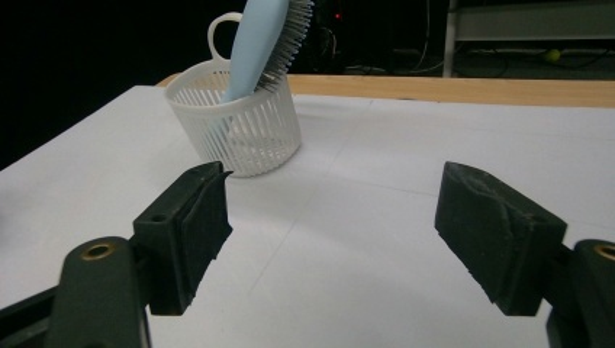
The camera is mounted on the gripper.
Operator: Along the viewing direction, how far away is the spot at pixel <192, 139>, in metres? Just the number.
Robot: 0.330
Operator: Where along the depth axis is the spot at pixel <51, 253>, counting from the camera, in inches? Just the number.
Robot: 12.5
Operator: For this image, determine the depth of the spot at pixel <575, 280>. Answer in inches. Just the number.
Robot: 2.3
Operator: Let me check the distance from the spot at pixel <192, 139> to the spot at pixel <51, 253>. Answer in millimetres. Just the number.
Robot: 182
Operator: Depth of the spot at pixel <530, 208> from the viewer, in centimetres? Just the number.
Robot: 7.0
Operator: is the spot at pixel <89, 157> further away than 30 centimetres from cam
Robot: Yes.
